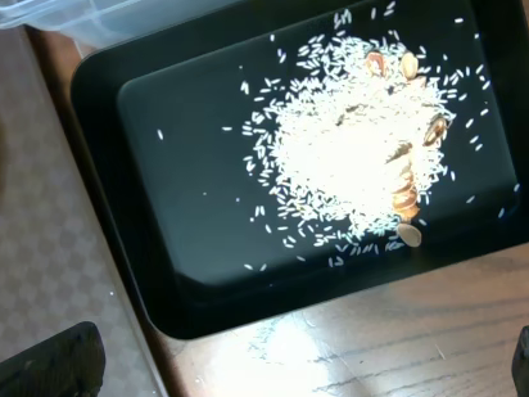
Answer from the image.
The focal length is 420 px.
- How far off are the gripper fingertips from the black tray seen at x=159, y=82?
- roughly 248 millimetres
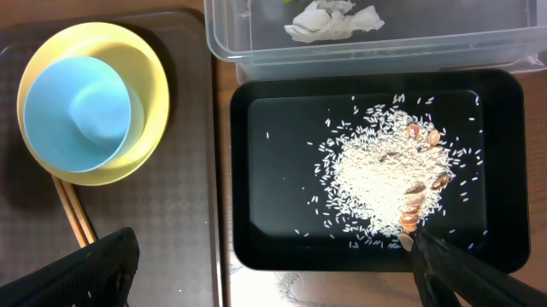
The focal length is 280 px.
- How far off are the gripper fingertips from the black tray seen at x=282, y=109?
- roughly 232 millimetres
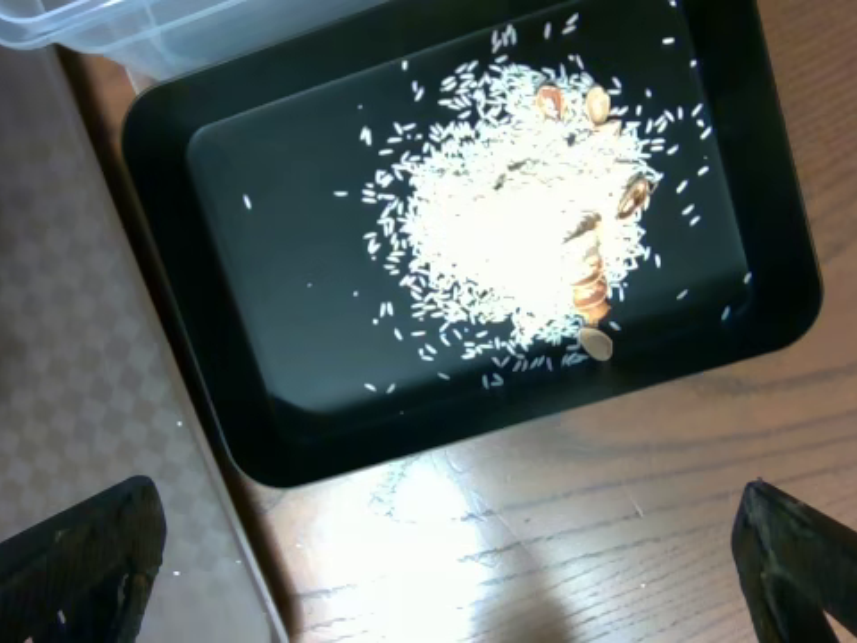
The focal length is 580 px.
- How far off are the gripper fingertips from the black tray seen at x=245, y=127?
- roughly 249 millimetres
